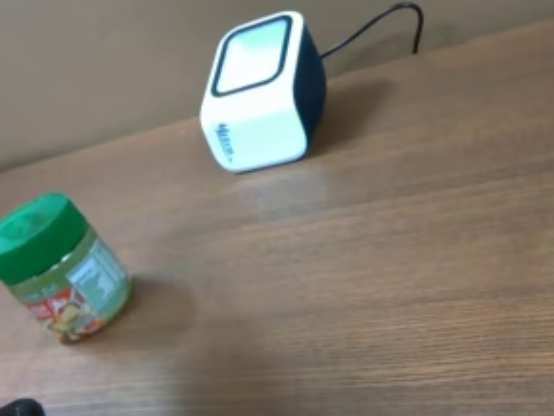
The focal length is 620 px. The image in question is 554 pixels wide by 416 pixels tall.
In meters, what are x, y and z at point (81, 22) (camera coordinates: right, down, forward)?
(-0.208, -0.201, 0.699)

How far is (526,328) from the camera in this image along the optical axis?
10.99 inches

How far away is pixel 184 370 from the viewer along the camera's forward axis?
14.50 inches

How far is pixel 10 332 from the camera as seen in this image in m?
0.498

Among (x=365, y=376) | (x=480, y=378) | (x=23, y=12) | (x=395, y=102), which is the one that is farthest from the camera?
(x=23, y=12)

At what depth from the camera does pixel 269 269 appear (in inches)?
16.19

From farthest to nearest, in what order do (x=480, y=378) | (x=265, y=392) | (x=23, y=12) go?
(x=23, y=12)
(x=265, y=392)
(x=480, y=378)

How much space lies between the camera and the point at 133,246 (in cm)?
52.2

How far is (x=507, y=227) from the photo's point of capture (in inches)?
13.36

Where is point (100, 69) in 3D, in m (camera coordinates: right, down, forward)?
(-0.196, -0.156, 0.731)

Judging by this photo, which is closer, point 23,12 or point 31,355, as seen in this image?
point 31,355

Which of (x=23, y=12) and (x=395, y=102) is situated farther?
(x=23, y=12)

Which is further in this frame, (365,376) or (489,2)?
(489,2)

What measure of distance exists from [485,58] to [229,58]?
0.222m

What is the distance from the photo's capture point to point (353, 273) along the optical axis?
37.0cm

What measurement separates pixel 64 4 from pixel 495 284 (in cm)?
57.0

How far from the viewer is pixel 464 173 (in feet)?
1.304

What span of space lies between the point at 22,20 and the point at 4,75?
8.5cm

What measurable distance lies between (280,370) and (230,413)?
0.033m

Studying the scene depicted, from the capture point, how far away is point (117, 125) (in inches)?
30.45

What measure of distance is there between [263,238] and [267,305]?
0.237 feet

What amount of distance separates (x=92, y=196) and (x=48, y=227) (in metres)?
0.247

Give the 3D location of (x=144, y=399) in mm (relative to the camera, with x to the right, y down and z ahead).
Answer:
(-73, 109, 364)
